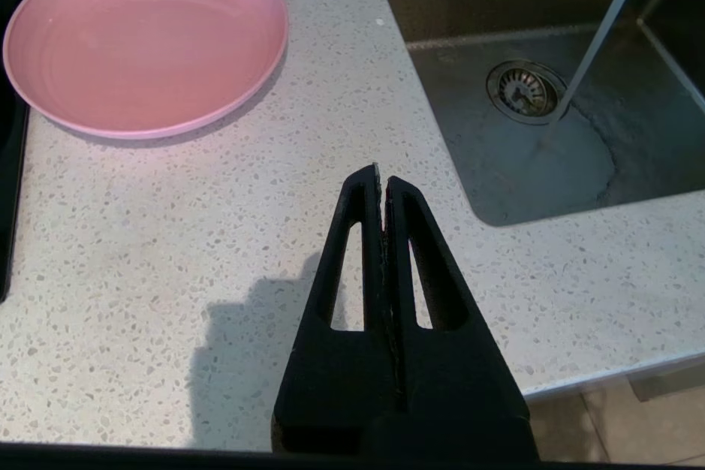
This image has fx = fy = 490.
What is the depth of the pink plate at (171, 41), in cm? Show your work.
Physical size ≈ 19.2 cm
Edges: (4, 41), (287, 41)
Size in pixels = 287 - 4 = 283 px
Depth = focal length * physical size / size in pixels = 490 * 19.2 / 283 = 33.2 cm
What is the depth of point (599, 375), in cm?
26.4
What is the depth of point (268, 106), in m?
0.34
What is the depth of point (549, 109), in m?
0.64
